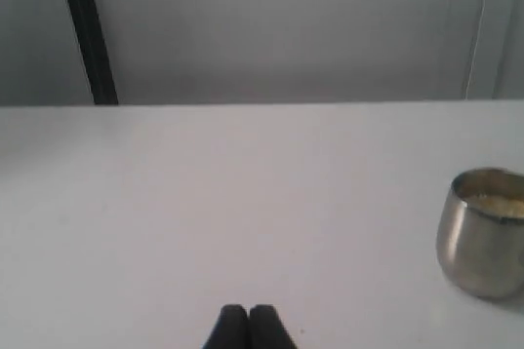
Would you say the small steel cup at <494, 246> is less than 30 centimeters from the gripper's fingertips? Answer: yes
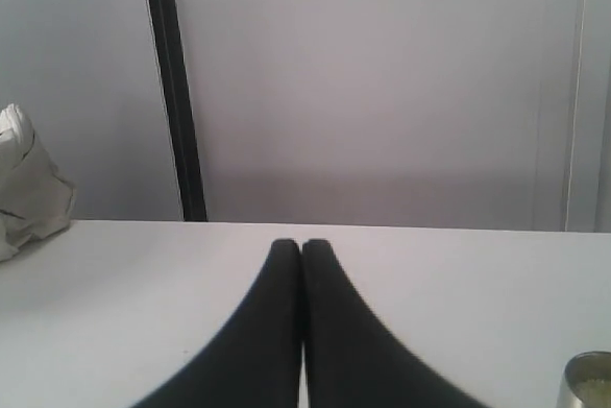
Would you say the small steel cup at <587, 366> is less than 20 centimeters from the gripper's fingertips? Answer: no
